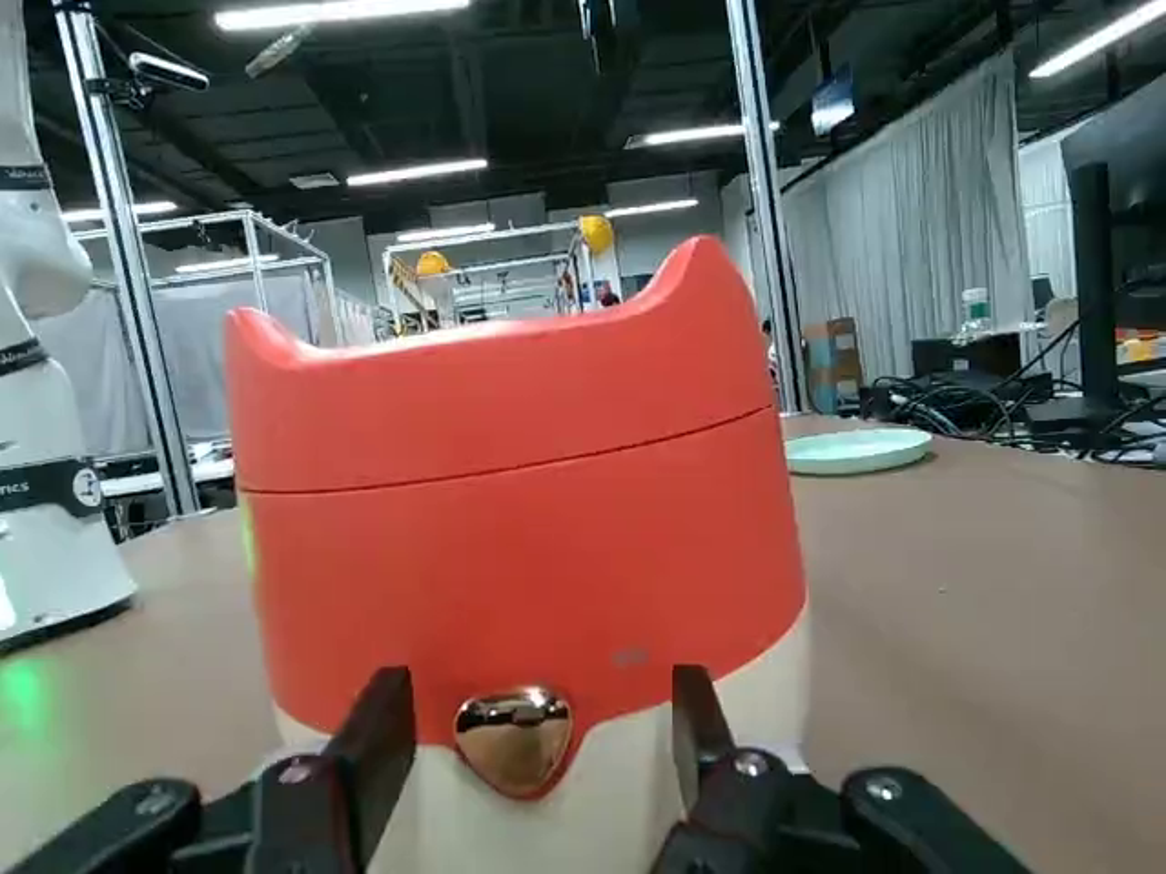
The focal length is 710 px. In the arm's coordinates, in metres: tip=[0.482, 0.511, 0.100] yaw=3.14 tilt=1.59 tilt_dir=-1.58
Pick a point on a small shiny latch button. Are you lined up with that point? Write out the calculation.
Small shiny latch button: pixel (514, 736)
Spot straight below the gripper: (546, 687)
Error right in the image: about -0.009 m
Error up in the image: about -0.002 m
Image right, in the arm's axes = (cos(yaw), sin(yaw)) = (cos(3.14), sin(3.14)) = (-1.000, 0.002)
Image up, in the arm's axes = (-sin(yaw), cos(yaw)) = (-0.002, -1.000)
Move = error right * image right + error up * image up = -0.009 * (-1.000, 0.002) + (-0.002) * (-0.002, -1.000) = (0.009, 0.002) m
Target = tip + move = (0.482, 0.511) + (0.009, 0.002) = (0.491, 0.513) m
Length of the move = sqrt(0.009^2 + 0.002^2) = 0.009 m
Lined up (within 0.02 m)? 0.009 < 0.02, so yes
